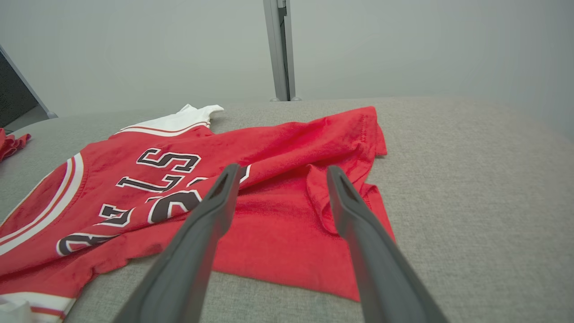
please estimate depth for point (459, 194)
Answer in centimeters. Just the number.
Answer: 19.6
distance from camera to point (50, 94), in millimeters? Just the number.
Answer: 804
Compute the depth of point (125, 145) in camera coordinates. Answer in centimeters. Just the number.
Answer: 27.4
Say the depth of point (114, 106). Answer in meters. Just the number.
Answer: 0.800
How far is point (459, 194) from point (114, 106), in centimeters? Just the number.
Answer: 103.0
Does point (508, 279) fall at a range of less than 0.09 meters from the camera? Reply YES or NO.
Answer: NO
